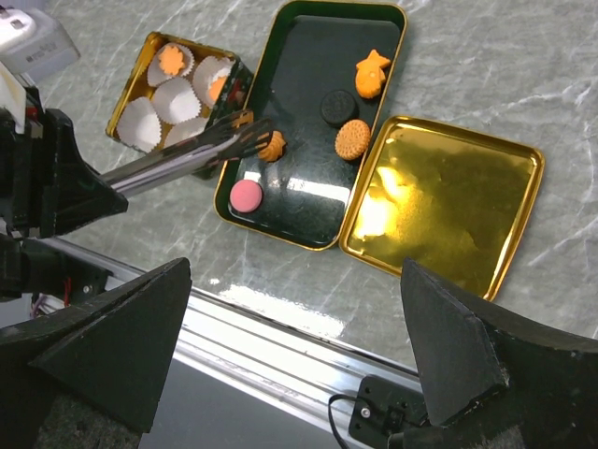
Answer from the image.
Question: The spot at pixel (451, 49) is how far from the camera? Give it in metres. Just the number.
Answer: 0.433

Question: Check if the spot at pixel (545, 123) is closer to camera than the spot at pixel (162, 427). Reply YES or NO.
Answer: YES

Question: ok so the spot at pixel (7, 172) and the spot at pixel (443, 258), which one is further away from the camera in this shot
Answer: spot at pixel (443, 258)

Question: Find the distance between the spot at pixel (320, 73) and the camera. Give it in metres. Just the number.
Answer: 0.485

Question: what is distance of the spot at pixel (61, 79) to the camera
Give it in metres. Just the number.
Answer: 0.671

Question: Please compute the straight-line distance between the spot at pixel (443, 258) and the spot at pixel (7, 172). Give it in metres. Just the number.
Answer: 0.393

